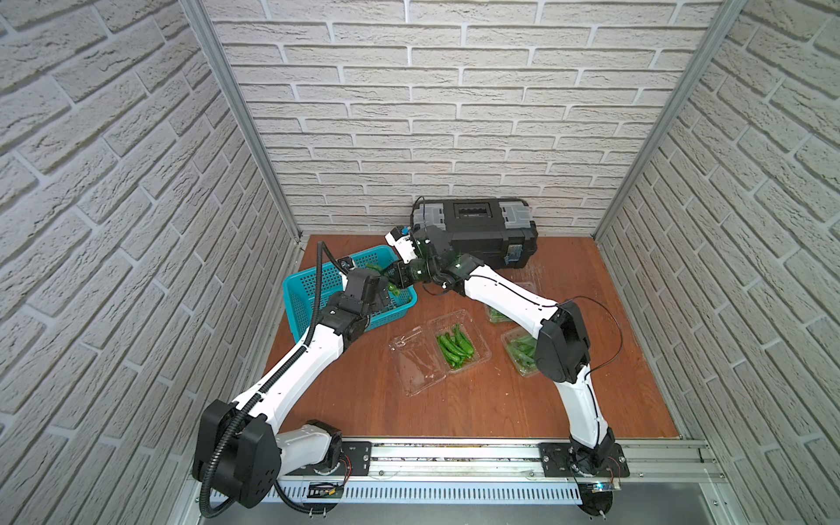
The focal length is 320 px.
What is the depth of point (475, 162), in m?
1.040
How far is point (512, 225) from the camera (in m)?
1.028
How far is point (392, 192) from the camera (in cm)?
113.1
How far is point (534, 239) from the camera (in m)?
1.018
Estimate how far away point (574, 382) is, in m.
0.569
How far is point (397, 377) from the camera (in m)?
0.878
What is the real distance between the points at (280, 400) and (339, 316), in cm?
17.9
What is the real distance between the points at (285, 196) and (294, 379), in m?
0.848
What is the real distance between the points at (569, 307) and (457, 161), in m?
0.656
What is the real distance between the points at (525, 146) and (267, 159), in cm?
81.8
